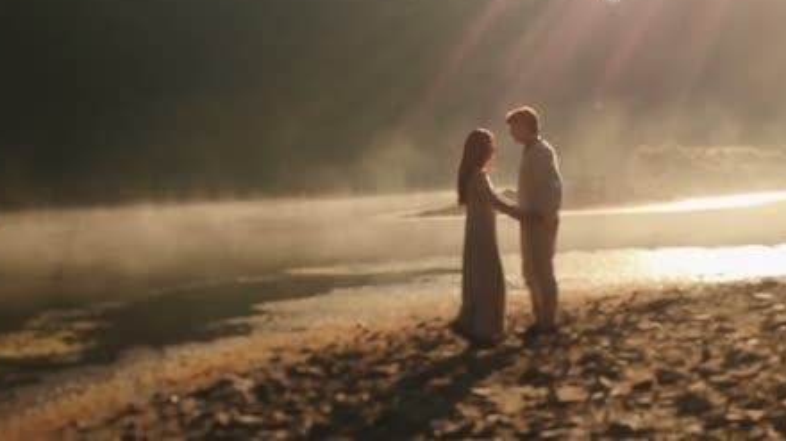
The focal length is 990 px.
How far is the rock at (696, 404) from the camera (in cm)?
957.8
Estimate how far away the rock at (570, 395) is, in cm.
1028.9
